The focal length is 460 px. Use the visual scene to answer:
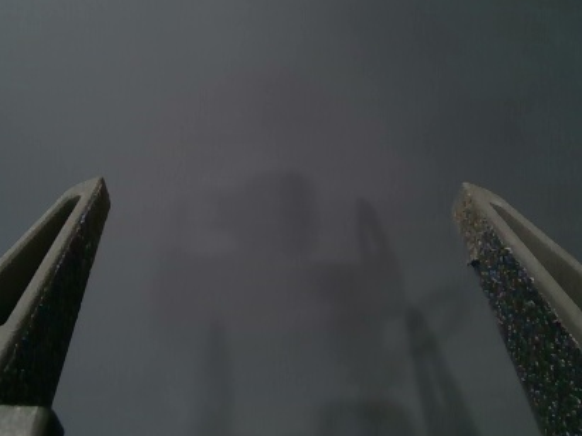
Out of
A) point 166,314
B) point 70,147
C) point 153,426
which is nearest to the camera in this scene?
point 153,426

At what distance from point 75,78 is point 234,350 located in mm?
220

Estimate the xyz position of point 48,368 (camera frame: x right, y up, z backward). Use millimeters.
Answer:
(-46, -29, -83)

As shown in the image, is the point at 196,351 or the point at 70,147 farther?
the point at 70,147

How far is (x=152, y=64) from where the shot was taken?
30.9cm

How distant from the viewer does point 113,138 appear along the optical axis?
0.949 feet

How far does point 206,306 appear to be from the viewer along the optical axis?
0.808 feet

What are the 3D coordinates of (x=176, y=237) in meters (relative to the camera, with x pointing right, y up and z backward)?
(-0.067, -0.011, -0.261)

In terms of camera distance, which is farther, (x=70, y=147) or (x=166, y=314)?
(x=70, y=147)

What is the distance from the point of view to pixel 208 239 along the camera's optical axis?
260 mm

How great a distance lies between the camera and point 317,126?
0.28 metres

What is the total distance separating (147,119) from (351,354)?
19.0 cm

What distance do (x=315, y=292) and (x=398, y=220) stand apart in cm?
6.0

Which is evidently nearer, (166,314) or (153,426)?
(153,426)

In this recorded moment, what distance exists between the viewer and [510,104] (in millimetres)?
276

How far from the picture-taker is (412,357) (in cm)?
23.2

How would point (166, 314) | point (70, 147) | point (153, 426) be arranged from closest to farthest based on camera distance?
point (153, 426), point (166, 314), point (70, 147)

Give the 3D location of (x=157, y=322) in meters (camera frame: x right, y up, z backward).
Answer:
(-0.072, -0.056, -0.244)

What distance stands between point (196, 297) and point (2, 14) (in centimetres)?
28.6

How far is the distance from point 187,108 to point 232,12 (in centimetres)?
8.4

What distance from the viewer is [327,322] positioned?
0.789 ft

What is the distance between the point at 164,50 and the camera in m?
0.31

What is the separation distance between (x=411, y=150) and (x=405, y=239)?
0.05 m
